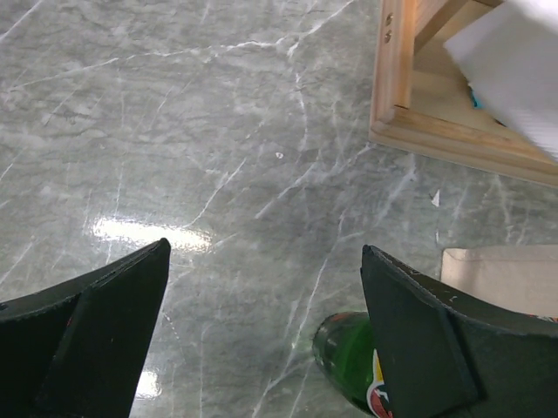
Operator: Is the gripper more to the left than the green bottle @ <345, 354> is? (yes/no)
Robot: Yes
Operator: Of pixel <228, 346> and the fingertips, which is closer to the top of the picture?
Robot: The fingertips
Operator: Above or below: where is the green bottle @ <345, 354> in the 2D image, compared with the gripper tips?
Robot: Below
